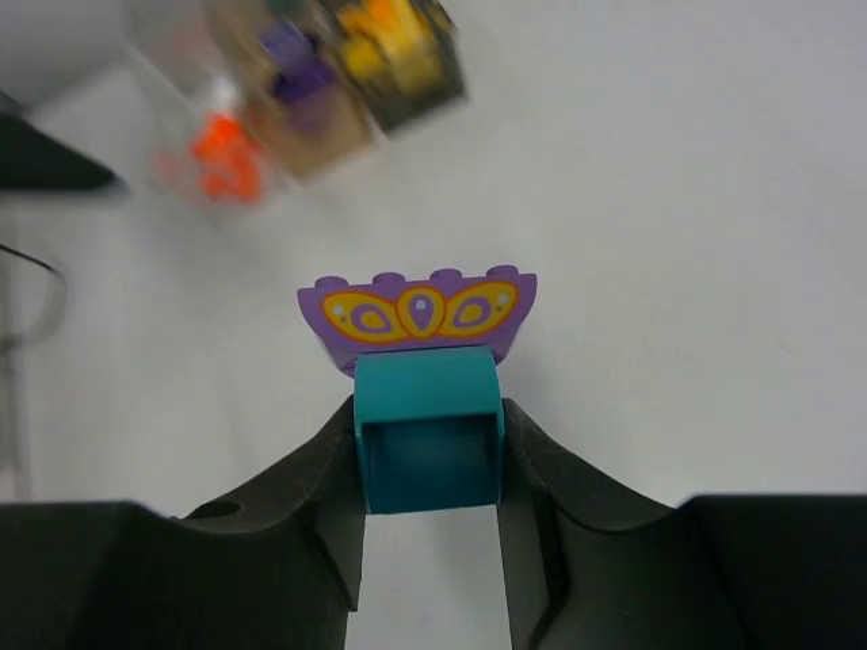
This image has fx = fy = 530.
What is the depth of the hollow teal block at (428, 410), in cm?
12.2
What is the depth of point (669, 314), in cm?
31.8
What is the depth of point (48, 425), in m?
0.415
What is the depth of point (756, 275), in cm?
31.2
